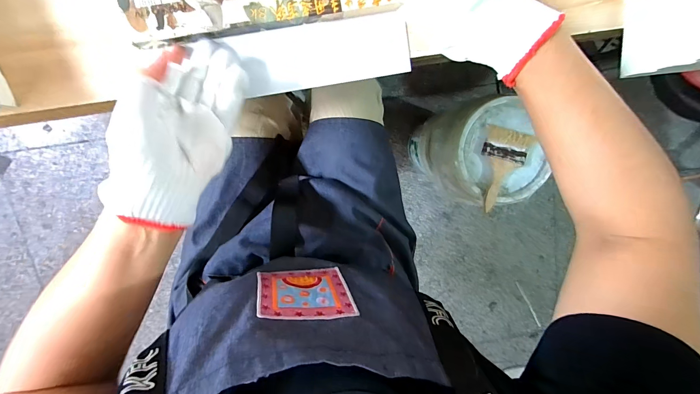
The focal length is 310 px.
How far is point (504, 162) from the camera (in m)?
0.72
